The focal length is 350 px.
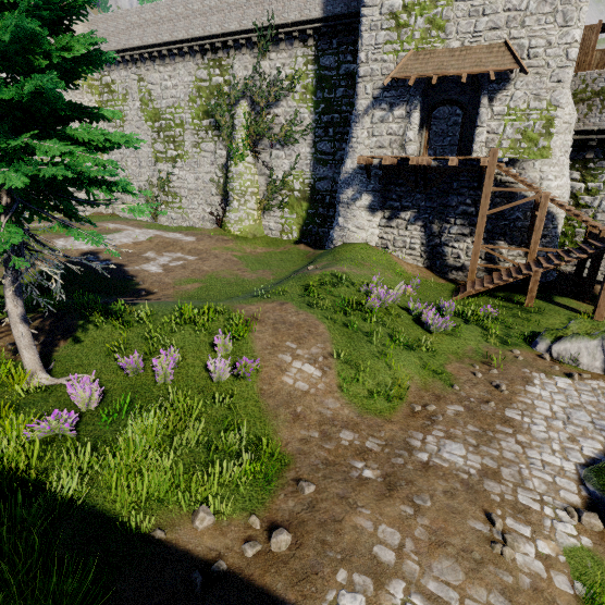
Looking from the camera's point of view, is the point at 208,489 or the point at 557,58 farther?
the point at 557,58

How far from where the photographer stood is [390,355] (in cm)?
1017

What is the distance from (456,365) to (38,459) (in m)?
10.2

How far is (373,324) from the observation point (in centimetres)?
1179

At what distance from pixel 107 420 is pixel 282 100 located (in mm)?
23122

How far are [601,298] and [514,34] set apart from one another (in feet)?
39.7

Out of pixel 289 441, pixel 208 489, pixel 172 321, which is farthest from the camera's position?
pixel 172 321

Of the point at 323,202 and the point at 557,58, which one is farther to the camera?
the point at 323,202

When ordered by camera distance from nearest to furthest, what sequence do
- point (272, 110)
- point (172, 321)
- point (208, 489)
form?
point (208, 489), point (172, 321), point (272, 110)

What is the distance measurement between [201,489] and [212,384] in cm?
327

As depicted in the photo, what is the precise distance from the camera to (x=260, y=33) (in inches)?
867

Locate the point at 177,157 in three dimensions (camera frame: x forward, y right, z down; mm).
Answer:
(28462, -10256, -12024)

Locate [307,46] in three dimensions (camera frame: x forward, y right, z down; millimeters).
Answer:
(21502, 327, -16335)

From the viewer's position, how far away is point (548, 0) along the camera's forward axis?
1404 centimetres

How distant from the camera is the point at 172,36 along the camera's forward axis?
2480 centimetres

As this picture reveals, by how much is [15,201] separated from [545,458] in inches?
462

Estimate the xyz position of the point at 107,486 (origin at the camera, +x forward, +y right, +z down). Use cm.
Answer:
(512, -277, 261)

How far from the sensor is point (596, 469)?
6855mm

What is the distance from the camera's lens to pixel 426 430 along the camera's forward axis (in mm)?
7890

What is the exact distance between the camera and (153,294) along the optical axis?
15504mm

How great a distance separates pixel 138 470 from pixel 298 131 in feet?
74.6

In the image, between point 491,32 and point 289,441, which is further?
point 491,32

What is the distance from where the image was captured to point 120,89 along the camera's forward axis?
94.9 feet
